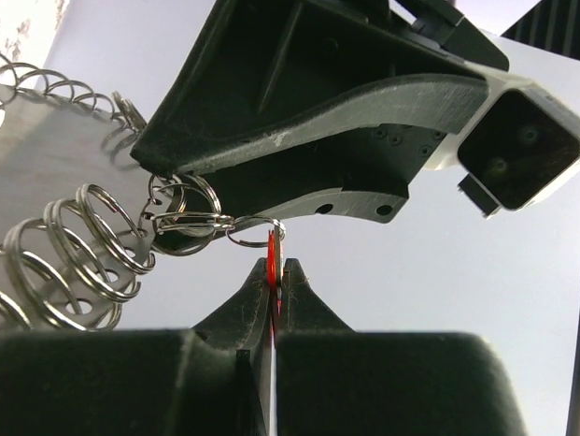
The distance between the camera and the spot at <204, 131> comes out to 10cm.
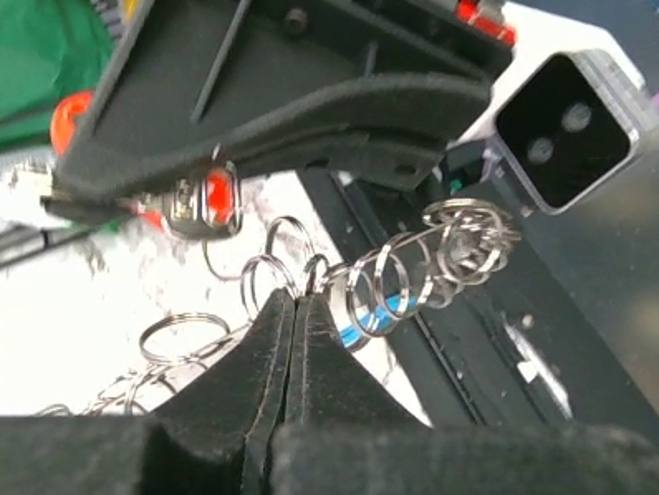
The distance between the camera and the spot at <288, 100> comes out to 17cm.
